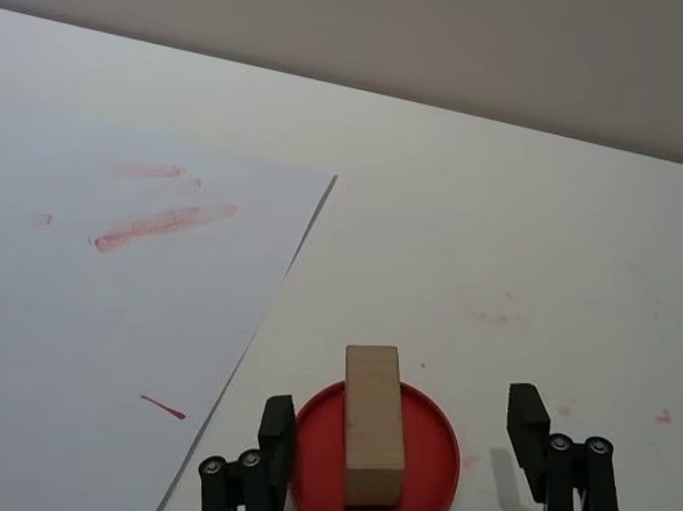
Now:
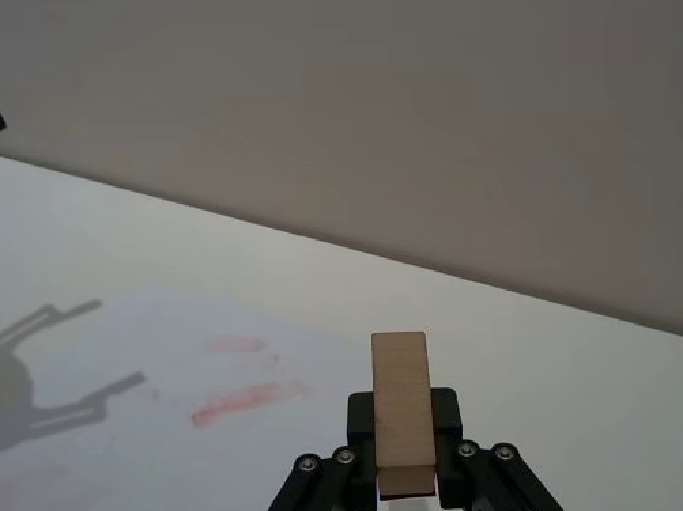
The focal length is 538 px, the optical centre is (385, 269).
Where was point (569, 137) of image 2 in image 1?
out of view
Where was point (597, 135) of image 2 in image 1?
out of view
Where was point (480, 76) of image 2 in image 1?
out of view
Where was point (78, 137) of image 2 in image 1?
out of view
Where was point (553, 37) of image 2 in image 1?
out of view
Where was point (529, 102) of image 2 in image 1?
out of view
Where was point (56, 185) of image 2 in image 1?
out of view
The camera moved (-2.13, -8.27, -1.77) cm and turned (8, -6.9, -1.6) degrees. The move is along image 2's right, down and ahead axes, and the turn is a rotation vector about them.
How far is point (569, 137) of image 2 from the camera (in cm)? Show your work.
Match in image 1: out of view, so can't triangulate
Depth ≈ 34.0 cm
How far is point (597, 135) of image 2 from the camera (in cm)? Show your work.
Match in image 1: out of view, so can't triangulate
Depth ≈ 33.2 cm
